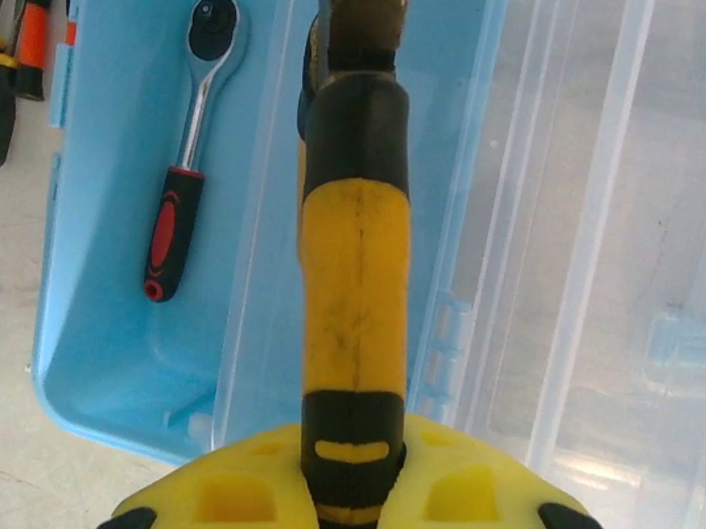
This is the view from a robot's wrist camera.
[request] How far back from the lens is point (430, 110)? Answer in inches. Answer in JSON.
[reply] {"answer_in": 9.1}
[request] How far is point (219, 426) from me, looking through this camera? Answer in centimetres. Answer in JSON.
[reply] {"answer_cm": 17.2}
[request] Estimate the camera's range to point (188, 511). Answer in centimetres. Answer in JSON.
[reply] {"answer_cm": 6.2}
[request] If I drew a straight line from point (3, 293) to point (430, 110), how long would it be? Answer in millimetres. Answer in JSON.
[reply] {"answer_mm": 260}
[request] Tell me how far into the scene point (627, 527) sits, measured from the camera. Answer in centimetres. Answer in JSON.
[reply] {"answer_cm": 22.8}
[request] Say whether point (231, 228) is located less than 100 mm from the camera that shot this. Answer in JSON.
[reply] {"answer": false}
